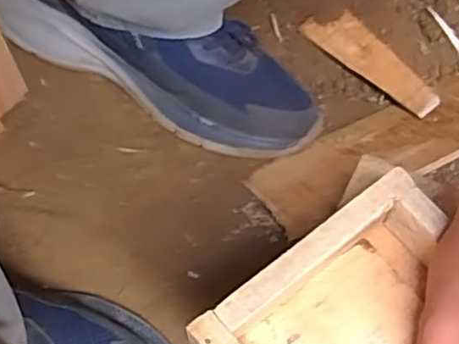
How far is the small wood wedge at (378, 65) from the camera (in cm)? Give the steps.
Opposite edges: (309, 19), (430, 112)
Physical size: about 14.1 cm
Size in pixels = sqrt((430 - 309)^2 + (112 - 19)^2) = 153 px
Focal length: about 650 px
Distance = focal length * physical size / size in pixels = 650 * 14.1 / 153 = 59.9 cm
